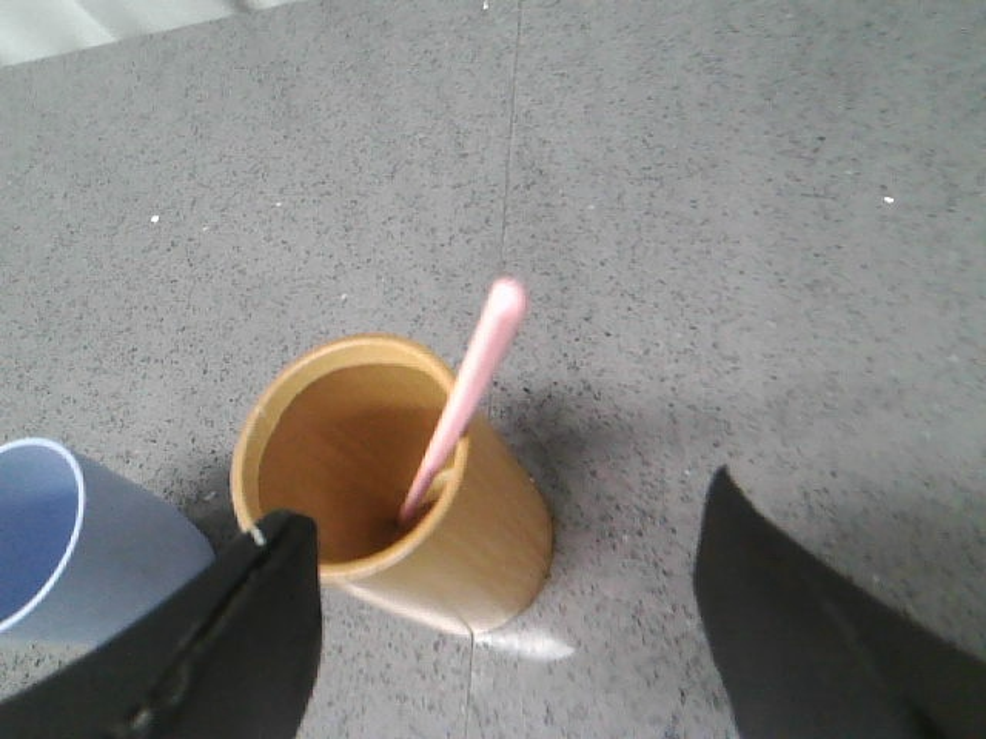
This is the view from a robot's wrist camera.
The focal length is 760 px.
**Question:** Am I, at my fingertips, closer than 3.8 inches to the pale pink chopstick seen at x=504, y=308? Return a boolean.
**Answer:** true

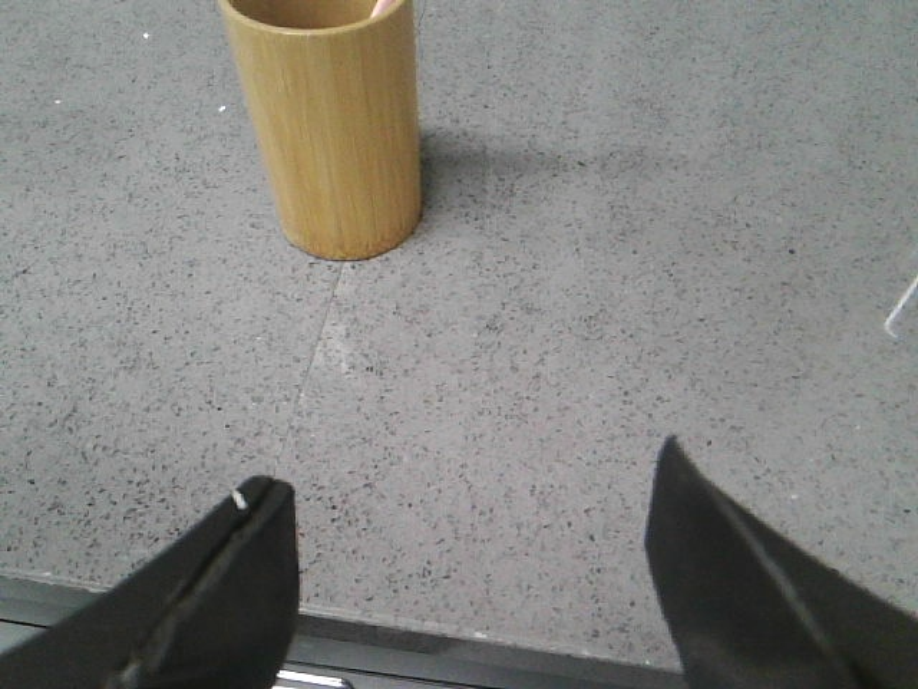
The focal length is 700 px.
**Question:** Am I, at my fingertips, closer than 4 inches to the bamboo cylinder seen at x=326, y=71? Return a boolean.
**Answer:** false

